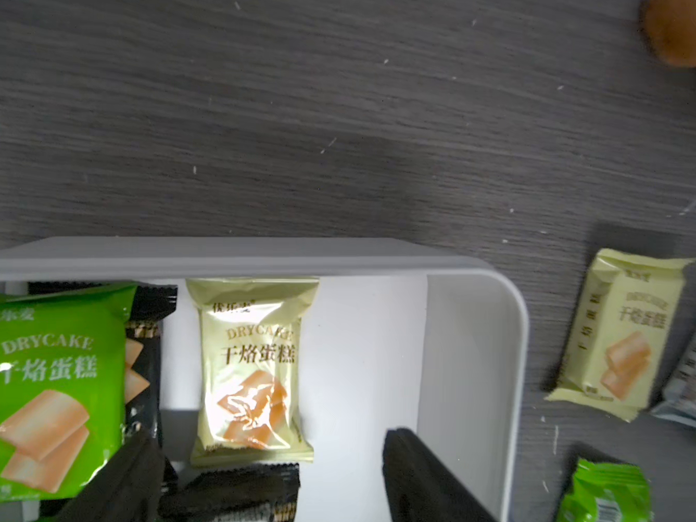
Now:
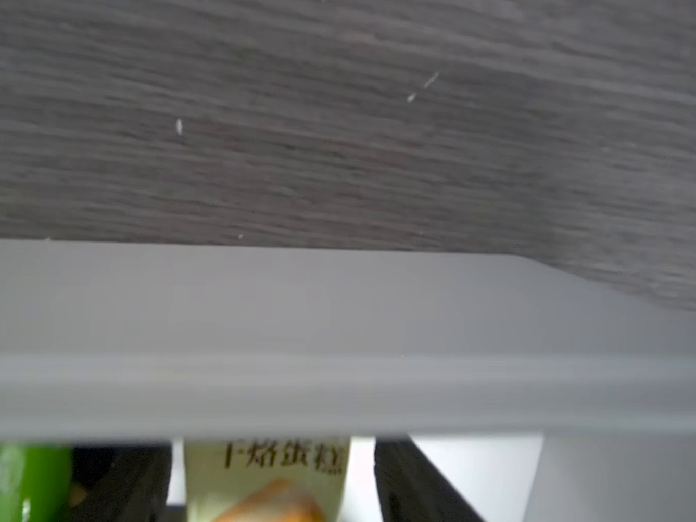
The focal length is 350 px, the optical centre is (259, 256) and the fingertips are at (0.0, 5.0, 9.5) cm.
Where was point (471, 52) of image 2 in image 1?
[352, 127]
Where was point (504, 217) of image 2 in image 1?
[382, 216]
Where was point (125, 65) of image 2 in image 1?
[164, 138]
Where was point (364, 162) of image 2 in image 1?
[299, 187]
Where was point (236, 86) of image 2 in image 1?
[225, 147]
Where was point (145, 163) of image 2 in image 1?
[175, 190]
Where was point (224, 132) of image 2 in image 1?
[219, 172]
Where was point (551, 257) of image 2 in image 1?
[413, 239]
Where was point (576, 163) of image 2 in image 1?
[418, 184]
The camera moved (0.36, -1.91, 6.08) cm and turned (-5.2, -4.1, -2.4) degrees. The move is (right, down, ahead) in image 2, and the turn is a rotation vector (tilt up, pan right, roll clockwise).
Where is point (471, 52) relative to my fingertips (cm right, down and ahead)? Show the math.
Same point in image 1: (352, 127)
Lens distortion: small
Corrected for the turn = (352, 127) rotated by (5.2, 4.1, 2.4) degrees = (390, 91)
Shift in x = 390 - 471 = -81 px
Pixels from centre = 390 - 259 = 131 px
Depth = (focal length · move right - pixels from centre · move ahead) / shift = (350 · 0.36 - 131 · 6.08) / (-81) = (126 - 796.48) / (-81) = -670.48 / (-81) = 8.3 cm
Right of the camera ≈ 5.0 cm
Down from the camera ≈ -4.5 cm
Offset = (right, down, depth) - fingertips = (5.0, -4.5, 8.3) - (0.0, 5.0, 9.5) = (5.0, -9.5, -1.2) cm
If I closed now, would that point be between the fingertips? no
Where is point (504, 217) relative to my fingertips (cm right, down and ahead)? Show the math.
Same point in image 1: (382, 216)
Lens distortion: small
Corrected for the turn = (382, 216) rotated by (5.2, 4.1, 2.4) degrees = (415, 188)
Shift in x = 415 - 504 = -89 px
Pixels from centre = 415 - 259 = 156 px
Depth = (focal length · move right - pixels from centre · move ahead) / shift = (350 · 0.36 - 156 · 6.08) / (-89) = (126 - 948.48) / (-89) = -822.48 / (-89) = 9.2 cm
Right of the camera = (x - centre x) · depth / focal length = (504 - 259) · 9.2 / 350 = 6.4 cm
Down from the camera = (y - centre y) · depth / focal length = (217 - 256) · 9.2 / 350 = -1.0 cm
Offset = (right, down, depth) - fingertips = (6.4, -1.0, 9.2) - (0.0, 5.0, 9.5) = (6.4, -6.0, -0.3) cm
If I closed now, would that point be between the fingertips? no
